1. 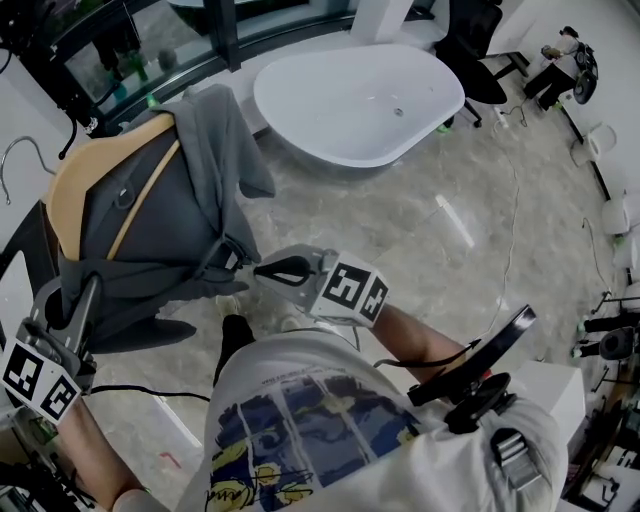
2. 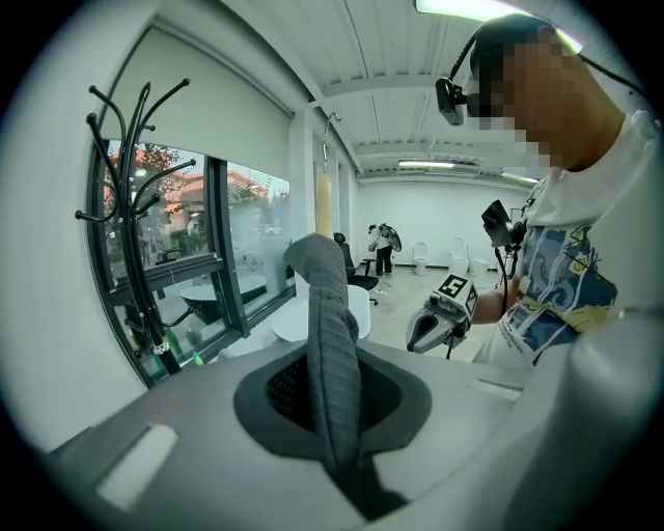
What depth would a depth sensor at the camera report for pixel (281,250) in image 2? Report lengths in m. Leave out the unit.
1.75
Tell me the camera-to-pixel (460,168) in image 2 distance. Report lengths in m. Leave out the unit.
2.93
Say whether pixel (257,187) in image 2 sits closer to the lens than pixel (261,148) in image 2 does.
nope
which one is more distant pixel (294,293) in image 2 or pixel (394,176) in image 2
pixel (394,176) in image 2
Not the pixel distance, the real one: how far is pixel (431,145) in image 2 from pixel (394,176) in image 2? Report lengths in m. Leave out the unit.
1.61
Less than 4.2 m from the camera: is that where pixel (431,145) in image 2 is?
yep
